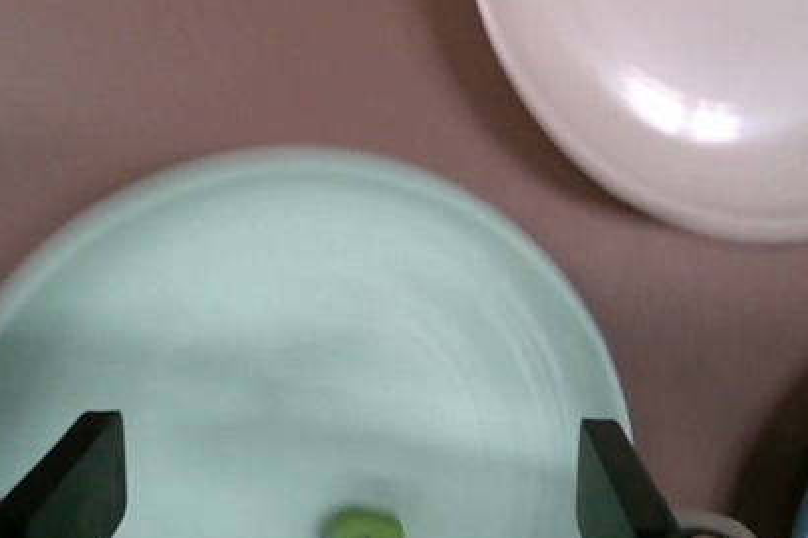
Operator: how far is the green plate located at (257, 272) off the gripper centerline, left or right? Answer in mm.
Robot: 31 left
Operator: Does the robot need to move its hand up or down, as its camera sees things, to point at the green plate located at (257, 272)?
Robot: up
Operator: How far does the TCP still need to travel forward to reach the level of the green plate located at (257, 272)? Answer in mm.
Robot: 57
